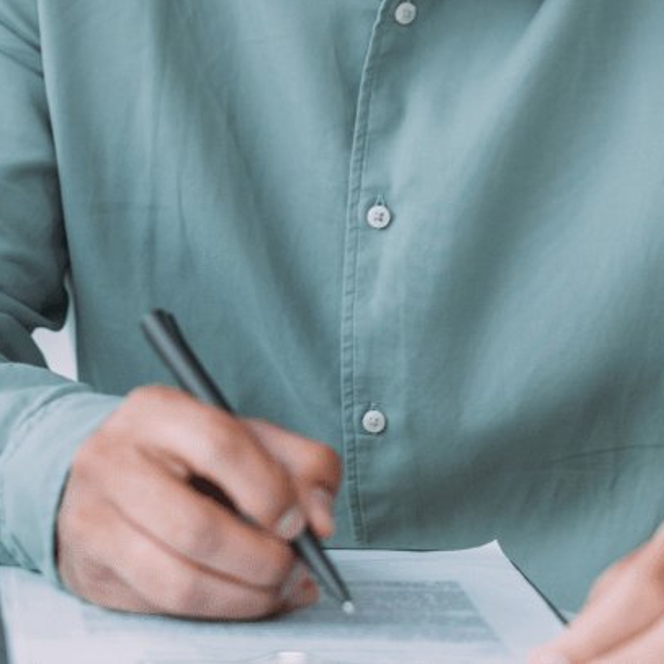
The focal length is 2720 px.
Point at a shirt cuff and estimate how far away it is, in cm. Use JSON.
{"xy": [43, 475], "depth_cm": 117.7}
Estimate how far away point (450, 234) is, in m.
1.493
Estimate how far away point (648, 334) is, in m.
1.493
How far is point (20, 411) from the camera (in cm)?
123.2
